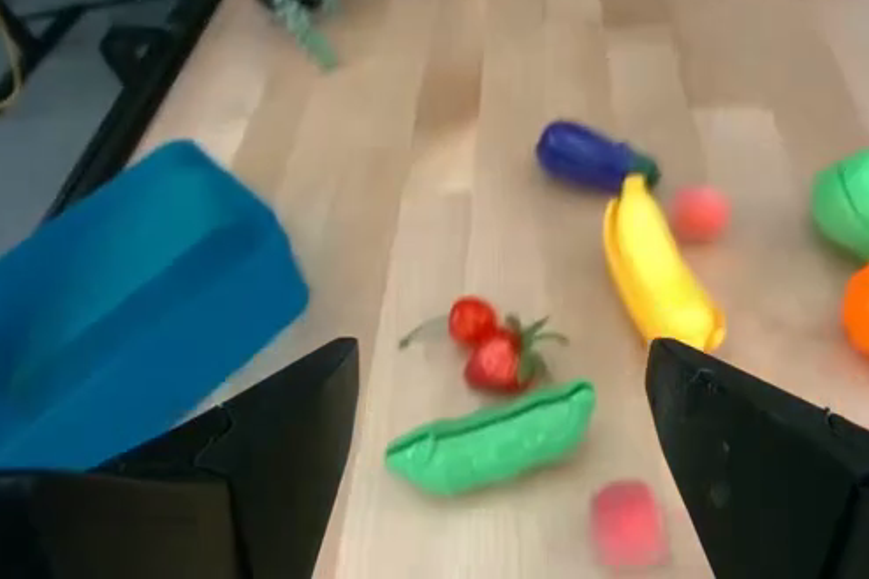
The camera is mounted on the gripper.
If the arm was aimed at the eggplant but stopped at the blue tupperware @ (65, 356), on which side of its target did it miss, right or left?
left
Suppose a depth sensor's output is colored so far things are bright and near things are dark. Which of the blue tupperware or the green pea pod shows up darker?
the green pea pod
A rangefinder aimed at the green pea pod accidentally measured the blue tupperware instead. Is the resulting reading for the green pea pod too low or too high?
too high
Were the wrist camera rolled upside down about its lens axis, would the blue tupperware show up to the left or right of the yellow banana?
right
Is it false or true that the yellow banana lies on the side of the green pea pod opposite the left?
true
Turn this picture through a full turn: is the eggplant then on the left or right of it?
right
